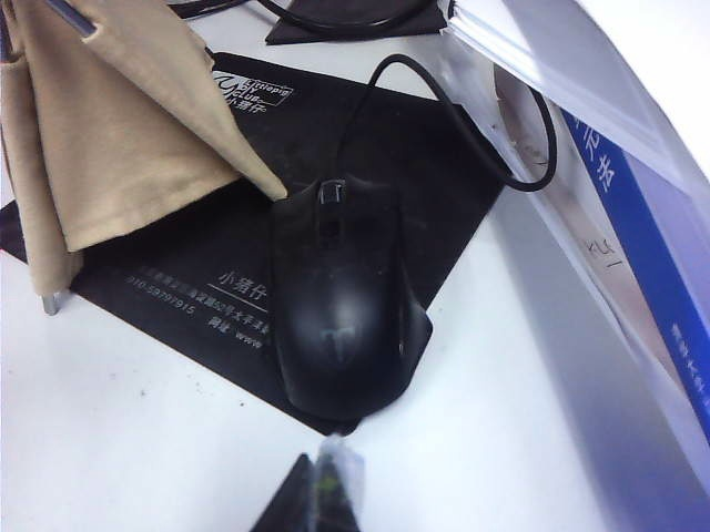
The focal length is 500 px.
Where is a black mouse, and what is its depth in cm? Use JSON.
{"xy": [338, 298], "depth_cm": 18.5}
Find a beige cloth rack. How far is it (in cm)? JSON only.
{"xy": [107, 122], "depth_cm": 19.6}
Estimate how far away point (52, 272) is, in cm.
22.6
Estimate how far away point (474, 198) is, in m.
0.257
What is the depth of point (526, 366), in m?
0.197
